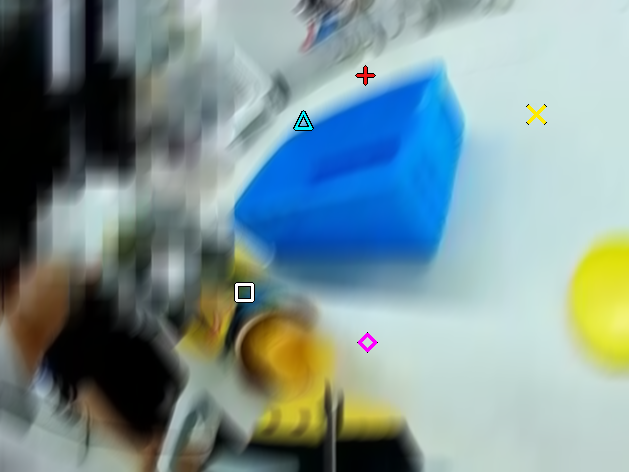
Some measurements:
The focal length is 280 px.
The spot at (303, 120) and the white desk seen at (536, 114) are 63.4 cm apart.
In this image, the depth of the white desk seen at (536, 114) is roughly 18.9 cm.
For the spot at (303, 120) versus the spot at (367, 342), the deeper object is the spot at (303, 120).
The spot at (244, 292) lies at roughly 19.2 cm from the camera.
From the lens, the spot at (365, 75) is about 67.0 cm away.
